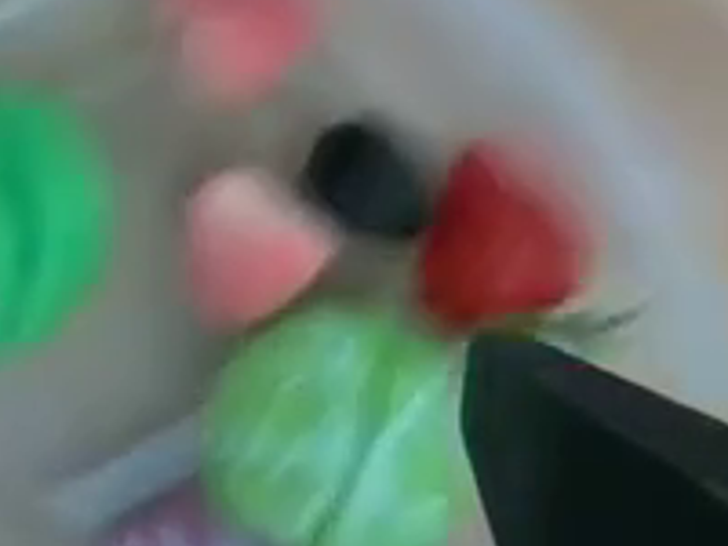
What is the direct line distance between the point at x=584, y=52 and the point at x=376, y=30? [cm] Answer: A straight line from the point at x=584, y=52 to the point at x=376, y=30 would be 4.2 centimetres long.
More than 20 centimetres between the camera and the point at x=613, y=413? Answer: no
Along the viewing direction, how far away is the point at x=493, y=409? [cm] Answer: The camera is separated from the point at x=493, y=409 by 10.8 centimetres.
